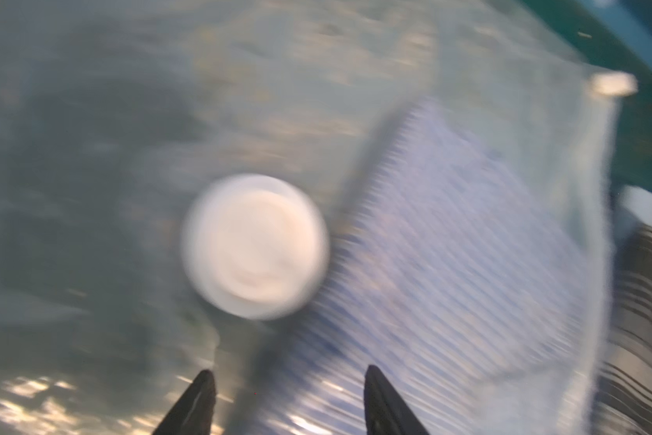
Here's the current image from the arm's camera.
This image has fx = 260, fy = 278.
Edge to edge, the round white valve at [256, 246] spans 6.5 cm.
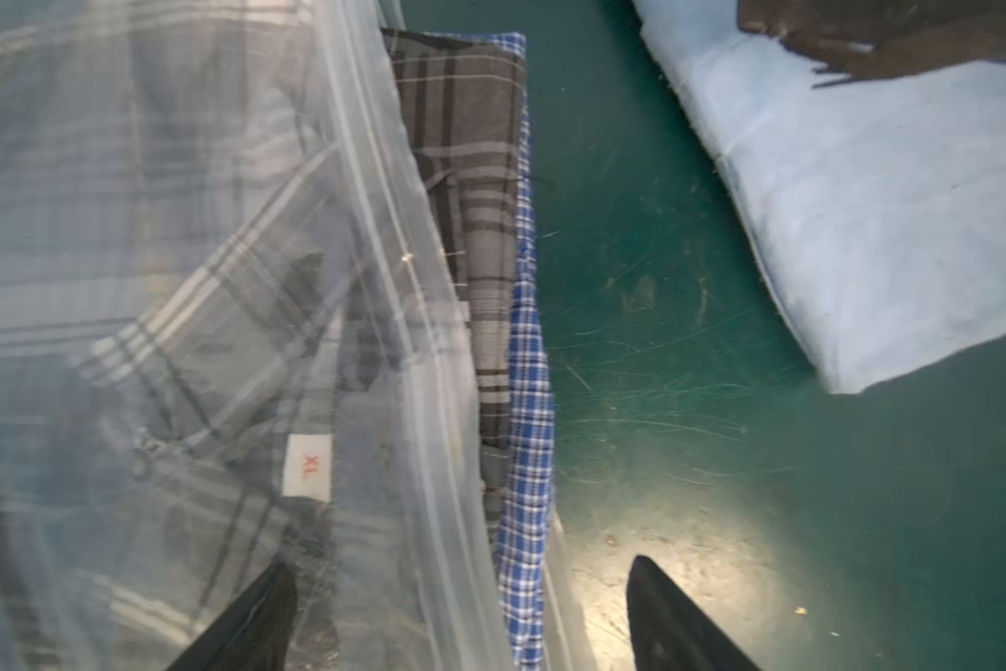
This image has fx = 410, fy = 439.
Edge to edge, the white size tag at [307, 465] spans 1.6 cm.
